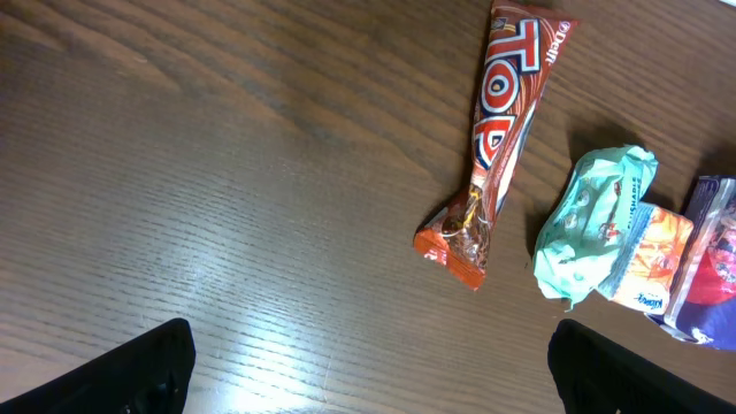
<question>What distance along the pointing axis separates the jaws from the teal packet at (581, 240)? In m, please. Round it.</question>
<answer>The remaining forward travel before the fingers are even with the teal packet at (581, 240) is 0.14 m.</answer>
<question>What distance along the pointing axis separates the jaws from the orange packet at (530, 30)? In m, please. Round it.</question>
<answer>The remaining forward travel before the fingers are even with the orange packet at (530, 30) is 0.17 m.</answer>
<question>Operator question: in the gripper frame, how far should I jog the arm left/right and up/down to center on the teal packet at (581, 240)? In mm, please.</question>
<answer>To center the teal packet at (581, 240) on the tool axis, the gripper moves 137 mm to the right and 53 mm down.</answer>
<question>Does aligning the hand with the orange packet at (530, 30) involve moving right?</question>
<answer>Yes</answer>
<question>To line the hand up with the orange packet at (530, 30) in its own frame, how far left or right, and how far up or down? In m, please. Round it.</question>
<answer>The alignment correction needed for the orange packet at (530, 30) in the gripper's own frame is 0.09 m to the right and 0.07 m up.</answer>
